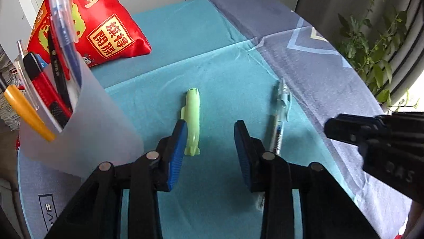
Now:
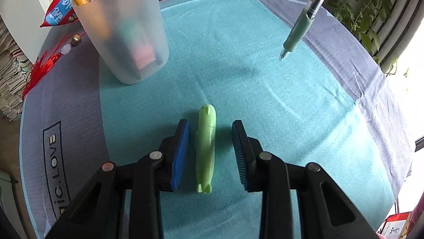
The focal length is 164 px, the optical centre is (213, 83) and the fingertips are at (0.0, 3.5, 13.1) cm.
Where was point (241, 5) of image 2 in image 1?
[238, 67]
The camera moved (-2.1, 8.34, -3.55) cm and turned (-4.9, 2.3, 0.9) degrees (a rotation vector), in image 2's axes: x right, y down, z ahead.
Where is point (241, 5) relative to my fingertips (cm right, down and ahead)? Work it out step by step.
Same point in image 1: (238, 67)
Lens distortion: too large to triangulate
Depth by eye ≈ 22.6 cm
Right of the camera ≈ 4.3 cm
Down from the camera ≈ -11.9 cm
Offset = (right, down, depth) − fingertips = (4.3, -11.9, 22.6) − (0.0, 3.5, 13.1) = (4.3, -15.4, 9.5) cm
If I closed now, would that point be between the fingertips? no
